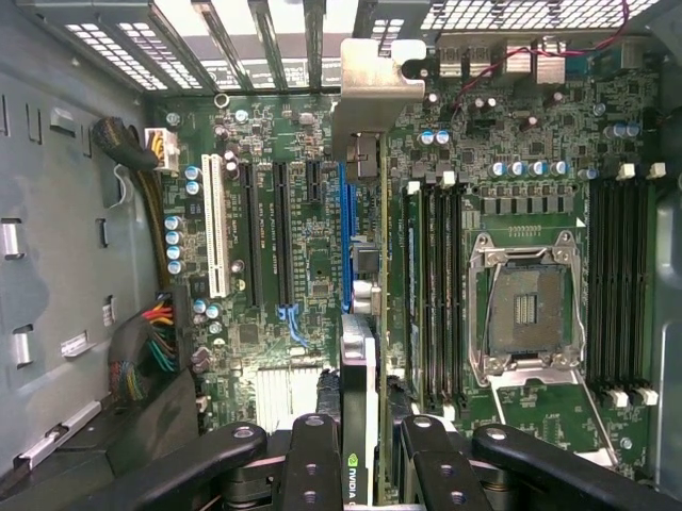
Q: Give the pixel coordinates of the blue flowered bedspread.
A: This photo doesn't show any blue flowered bedspread.
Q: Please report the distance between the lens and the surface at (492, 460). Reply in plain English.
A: Relative to the camera, the surface at (492, 460) sits at a depth of 0.092 m.
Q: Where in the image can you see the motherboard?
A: (282, 350)
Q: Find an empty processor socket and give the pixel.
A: (528, 310)
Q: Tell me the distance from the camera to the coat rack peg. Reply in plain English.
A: I don't see the coat rack peg anywhere in the frame.
